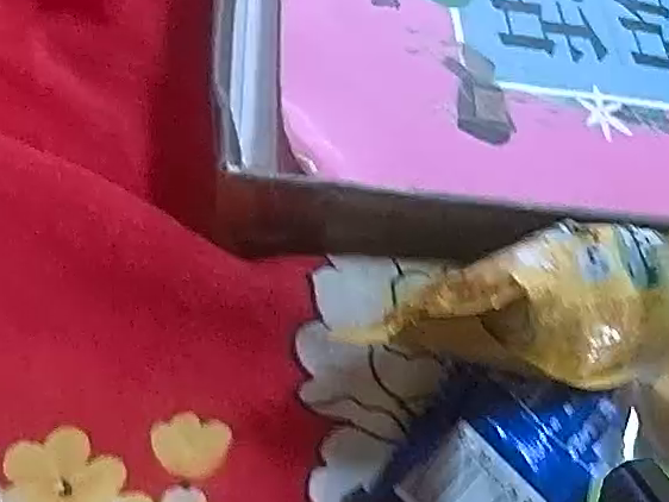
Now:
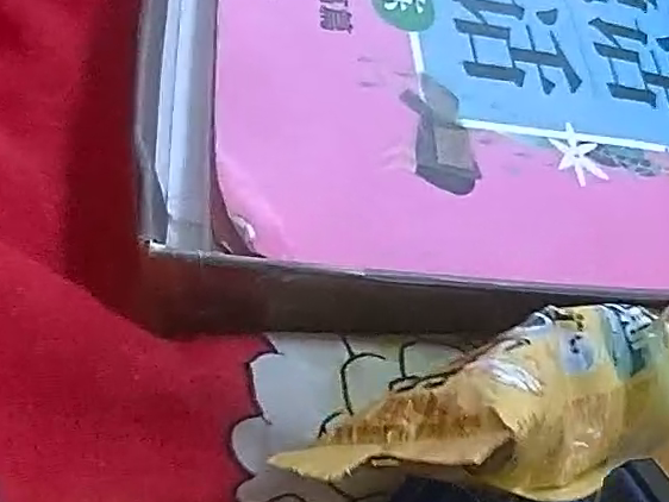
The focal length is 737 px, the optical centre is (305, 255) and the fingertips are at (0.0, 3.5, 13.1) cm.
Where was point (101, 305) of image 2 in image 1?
[180, 224]
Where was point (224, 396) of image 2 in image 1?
[289, 307]
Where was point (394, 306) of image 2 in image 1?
[436, 222]
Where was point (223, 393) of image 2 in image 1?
[287, 304]
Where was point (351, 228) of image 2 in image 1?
[399, 161]
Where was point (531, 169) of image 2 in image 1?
[561, 124]
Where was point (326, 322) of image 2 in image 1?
[378, 243]
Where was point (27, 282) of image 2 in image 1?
[114, 207]
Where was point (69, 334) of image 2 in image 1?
[150, 254]
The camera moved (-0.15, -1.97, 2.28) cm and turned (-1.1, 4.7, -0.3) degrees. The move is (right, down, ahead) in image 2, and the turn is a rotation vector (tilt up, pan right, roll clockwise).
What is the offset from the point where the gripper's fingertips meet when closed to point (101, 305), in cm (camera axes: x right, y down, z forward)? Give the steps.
In image 1: (180, 224)
Lens distortion: small
With the camera's turn undone = (180, 224) rotated by (1.1, -4.7, 0.3) degrees = (117, 208)
Disparity in y = 208 - 305 = -97 px
Pixels from centre = 208 - 255 = -47 px
Depth = (focal length * move down - pixels from centre * move ahead) / disparity = (737 * (-1.97) - (-47) * 2.28) / (-97) = (-1451.89 - (-107.16)) / (-97) = -1344.73 / (-97) = 13.9 cm
Right of the camera = (x - centre x) * depth / focal length = (101 - 305) * 13.9 / 737 = -3.8 cm
Down from the camera = (y - centre y) * depth / focal length = (305 - 255) * 13.9 / 737 = 0.9 cm
Offset = (right, down, depth) - fingertips = (-3.8, 0.9, 13.9) - (0.0, 3.5, 13.1) = (-3.8, -2.6, 0.8) cm
Between the fingers? no
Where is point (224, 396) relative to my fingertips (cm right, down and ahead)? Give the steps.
In image 1: (289, 307)
Lens distortion: small
With the camera's turn undone = (289, 307) rotated by (1.1, -4.7, 0.3) degrees = (228, 293)
Disparity in y = 293 - 396 = -103 px
Pixels from centre = 293 - 255 = 38 px
Depth = (focal length * move down - pixels from centre * move ahead) / disparity = (737 * (-1.97) - 38 * 2.28) / (-103) = (-1451.89 - 86.64) / (-103) = -1538.53 / (-103) = 14.9 cm
Right of the camera = (x - centre x) * depth / focal length = (224 - 305) * 14.9 / 737 = -1.6 cm
Down from the camera = (y - centre y) * depth / focal length = (396 - 255) * 14.9 / 737 = 2.9 cm
Offset = (right, down, depth) - fingertips = (-1.6, 2.9, 14.9) - (0.0, 3.5, 13.1) = (-1.6, -0.6, 1.8) cm
Between the fingers? no
